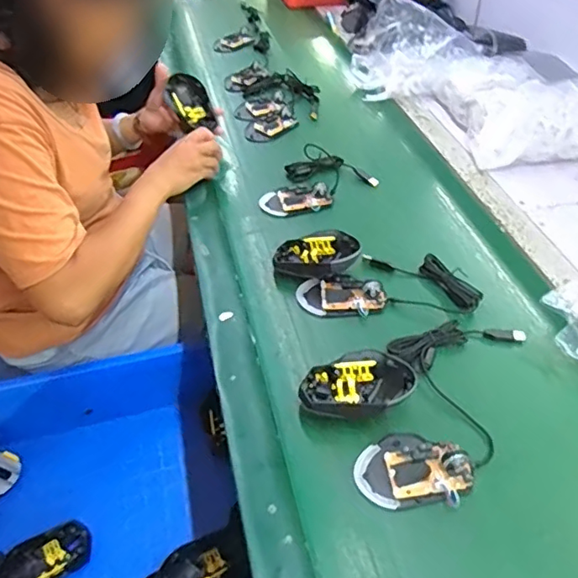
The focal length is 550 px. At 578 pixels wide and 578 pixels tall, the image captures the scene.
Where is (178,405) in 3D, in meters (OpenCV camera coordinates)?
(-0.186, 0.196, 0.950)

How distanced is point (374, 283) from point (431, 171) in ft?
1.017

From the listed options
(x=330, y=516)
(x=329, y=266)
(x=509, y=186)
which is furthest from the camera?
(x=509, y=186)

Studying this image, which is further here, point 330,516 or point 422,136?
point 422,136

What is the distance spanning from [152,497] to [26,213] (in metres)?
0.477

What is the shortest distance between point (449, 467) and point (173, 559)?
0.414m

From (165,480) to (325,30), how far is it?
1093mm

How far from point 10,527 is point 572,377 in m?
0.800

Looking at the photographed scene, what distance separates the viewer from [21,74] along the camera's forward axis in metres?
0.686

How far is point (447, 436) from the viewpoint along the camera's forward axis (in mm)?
561

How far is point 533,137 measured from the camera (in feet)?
2.835

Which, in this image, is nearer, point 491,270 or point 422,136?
point 491,270

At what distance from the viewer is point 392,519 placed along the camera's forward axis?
0.512 metres

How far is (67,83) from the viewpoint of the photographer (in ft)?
2.456

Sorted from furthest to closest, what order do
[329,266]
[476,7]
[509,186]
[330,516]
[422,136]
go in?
[476,7] → [422,136] → [509,186] → [329,266] → [330,516]

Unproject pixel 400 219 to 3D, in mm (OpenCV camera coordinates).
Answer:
(166, -103, 800)

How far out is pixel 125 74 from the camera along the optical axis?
0.808m

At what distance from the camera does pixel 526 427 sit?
0.573 m

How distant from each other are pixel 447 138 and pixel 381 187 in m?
0.200

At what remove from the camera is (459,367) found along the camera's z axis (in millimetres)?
625

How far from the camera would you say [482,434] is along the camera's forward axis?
1.854 ft

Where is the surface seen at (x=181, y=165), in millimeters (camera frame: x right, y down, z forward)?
(-159, -186, 814)
